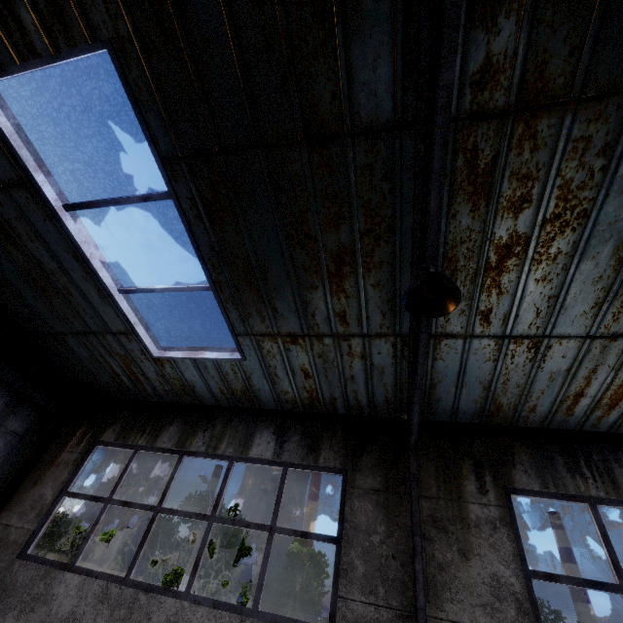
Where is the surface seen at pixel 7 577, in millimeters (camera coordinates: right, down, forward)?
(-5085, 4450, 5207)

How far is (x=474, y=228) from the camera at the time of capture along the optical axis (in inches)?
136

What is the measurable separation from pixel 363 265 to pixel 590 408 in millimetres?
4297

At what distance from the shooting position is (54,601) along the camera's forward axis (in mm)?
4848

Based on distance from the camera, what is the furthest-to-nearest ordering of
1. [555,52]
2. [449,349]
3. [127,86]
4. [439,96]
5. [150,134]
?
1. [449,349]
2. [150,134]
3. [127,86]
4. [555,52]
5. [439,96]

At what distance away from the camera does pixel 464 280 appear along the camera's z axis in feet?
12.8

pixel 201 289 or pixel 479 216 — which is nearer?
pixel 479 216

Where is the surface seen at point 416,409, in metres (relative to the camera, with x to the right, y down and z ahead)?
(1.44, 1.35, 4.29)

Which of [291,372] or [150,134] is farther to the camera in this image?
[291,372]

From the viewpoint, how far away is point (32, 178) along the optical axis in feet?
13.4

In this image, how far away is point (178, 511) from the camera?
551 cm

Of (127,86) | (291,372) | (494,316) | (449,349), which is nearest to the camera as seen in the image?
(127,86)

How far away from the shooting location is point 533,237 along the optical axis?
134 inches

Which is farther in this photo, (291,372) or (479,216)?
(291,372)

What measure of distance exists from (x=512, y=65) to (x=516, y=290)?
2340 mm

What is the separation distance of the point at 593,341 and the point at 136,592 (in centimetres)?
747

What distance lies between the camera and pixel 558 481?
15.6 ft

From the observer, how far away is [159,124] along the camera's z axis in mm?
3404

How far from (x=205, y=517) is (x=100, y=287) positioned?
430 centimetres

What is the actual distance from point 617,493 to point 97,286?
8.60 metres

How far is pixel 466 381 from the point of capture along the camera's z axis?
4973mm

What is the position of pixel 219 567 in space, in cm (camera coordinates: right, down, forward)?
(-611, 1698, 2070)

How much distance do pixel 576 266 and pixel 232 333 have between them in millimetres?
4747
